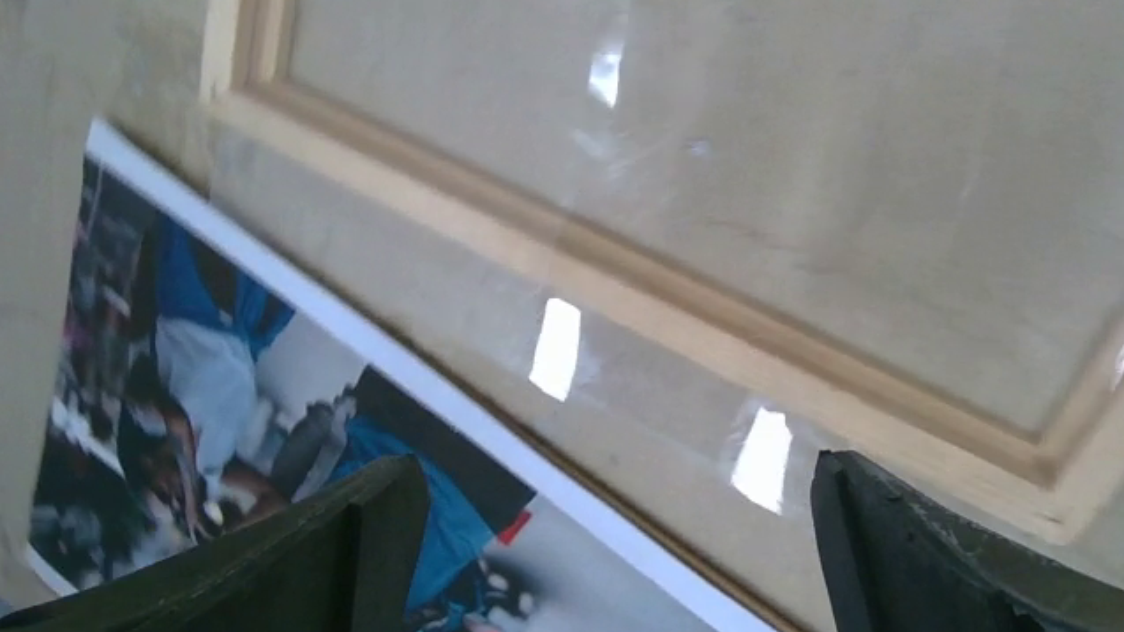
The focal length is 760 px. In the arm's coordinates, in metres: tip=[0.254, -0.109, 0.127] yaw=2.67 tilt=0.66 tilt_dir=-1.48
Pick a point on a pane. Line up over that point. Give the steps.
Pane: pixel (881, 108)
Where the gripper would land: (765, 331)
Offset right in the image ≈ 0.031 m
Offset up in the image ≈ 0.070 m
Image right, in the arm's axes = (cos(yaw), sin(yaw)) = (cos(2.67), sin(2.67)) = (-0.891, 0.454)
Image up, in the arm's axes = (-sin(yaw), cos(yaw)) = (-0.454, -0.891)
Move = offset right × image right + offset up × image up = 0.031 × (-0.891, 0.454) + 0.070 × (-0.454, -0.891) = (-0.059, -0.048) m
Goal = tip + move = (0.254, -0.109) + (-0.059, -0.048) = (0.195, -0.157) m
Distance to move = √((-0.059)² + (-0.048)²) = 0.076 m
Lined up already (within 0.02 m)? 0.076 ≥ 0.02, so no
